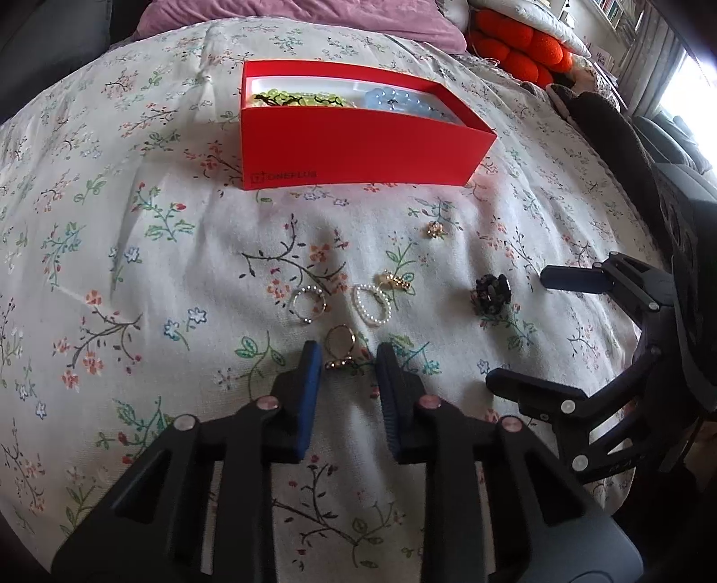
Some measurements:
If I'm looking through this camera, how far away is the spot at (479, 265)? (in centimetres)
16.2 centimetres
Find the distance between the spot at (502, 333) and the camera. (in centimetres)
14.3 centimetres
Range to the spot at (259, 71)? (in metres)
0.156 metres
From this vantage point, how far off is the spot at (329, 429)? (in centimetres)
10.0 centimetres
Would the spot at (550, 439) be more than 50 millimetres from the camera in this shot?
yes
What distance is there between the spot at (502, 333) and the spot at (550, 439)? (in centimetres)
7.6 centimetres
